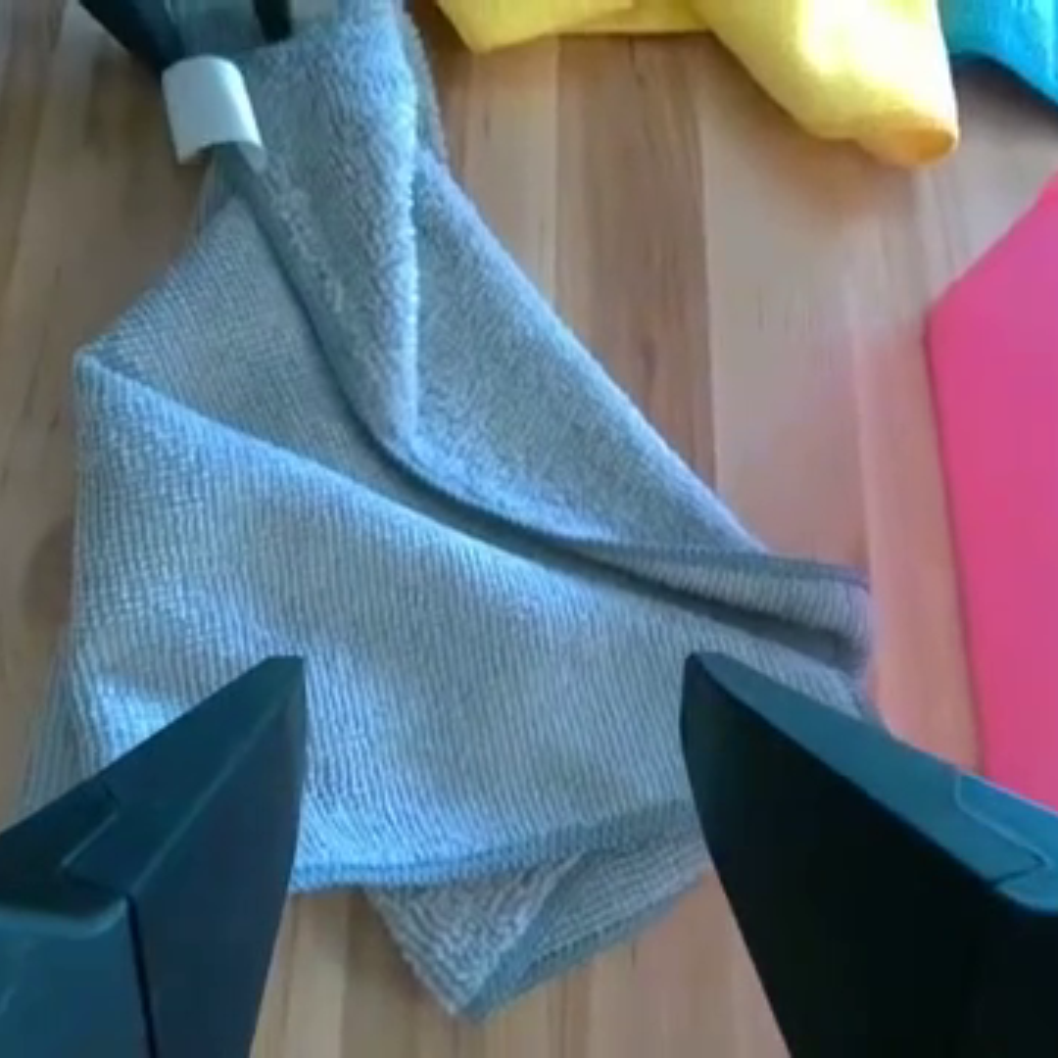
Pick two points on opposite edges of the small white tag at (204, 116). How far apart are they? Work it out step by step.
Real size: about 1.9 cm
Edges: (172, 123), (250, 108)
Size in the image = sqrt((250 - 172)^2 + (123 - 108)^2) = 79 px
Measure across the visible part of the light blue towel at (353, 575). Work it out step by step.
Real size: about 17.7 cm
Edges: (134, 305), (637, 927)
Size in the image = sqrt((637 - 134)^2 + (927 - 305)^2) = 800 px
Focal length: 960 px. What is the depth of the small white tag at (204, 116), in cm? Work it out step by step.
Depth = focal length * real size / size in the image = 960 * 1.9 / 79 = 23.1 cm
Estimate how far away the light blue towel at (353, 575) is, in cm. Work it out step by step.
Depth = focal length * real size / size in the image = 960 * 17.7 / 800 = 21.2 cm
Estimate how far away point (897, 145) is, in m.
0.288
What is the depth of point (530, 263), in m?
0.255
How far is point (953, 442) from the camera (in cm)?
26.3
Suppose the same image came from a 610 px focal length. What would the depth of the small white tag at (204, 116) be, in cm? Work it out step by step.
Depth = focal length * real size / size in the image = 610 * 1.9 / 79 = 14.7 cm
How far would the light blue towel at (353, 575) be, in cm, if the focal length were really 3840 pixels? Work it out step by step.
Depth = focal length * real size / size in the image = 3840 * 17.7 / 800 = 85.0 cm
